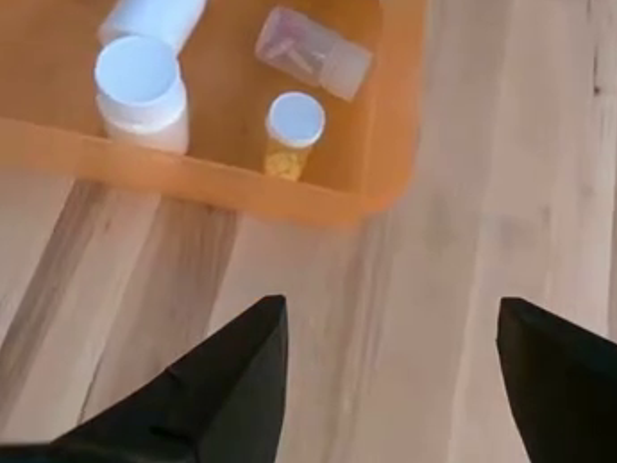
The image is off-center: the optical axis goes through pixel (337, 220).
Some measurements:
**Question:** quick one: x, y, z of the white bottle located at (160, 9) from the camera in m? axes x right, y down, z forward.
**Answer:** (-0.094, -0.107, 0.294)

